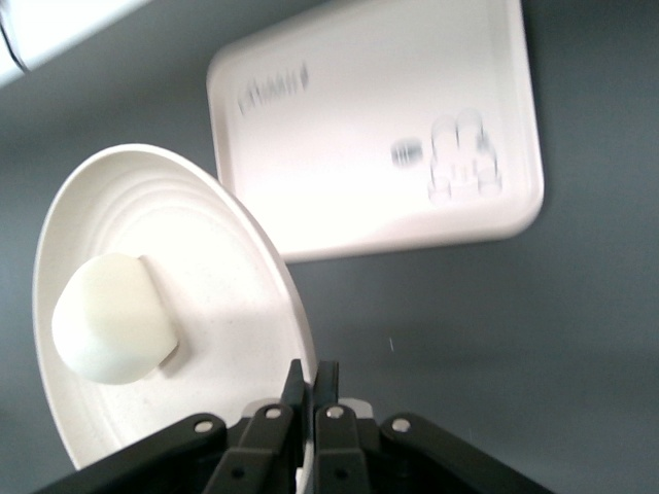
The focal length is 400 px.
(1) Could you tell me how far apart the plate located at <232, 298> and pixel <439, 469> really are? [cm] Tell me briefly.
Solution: It comes to 12.1 cm.
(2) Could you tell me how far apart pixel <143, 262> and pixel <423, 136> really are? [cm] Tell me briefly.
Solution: It comes to 24.4 cm.
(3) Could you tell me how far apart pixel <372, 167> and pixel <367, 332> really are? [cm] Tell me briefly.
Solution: It comes to 15.4 cm.
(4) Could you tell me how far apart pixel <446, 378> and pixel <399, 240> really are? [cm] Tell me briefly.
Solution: It comes to 12.8 cm.
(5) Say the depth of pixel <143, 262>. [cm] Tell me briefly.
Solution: That's 20.2 cm.
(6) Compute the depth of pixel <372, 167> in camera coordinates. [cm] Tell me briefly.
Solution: I'd say 36.0 cm.
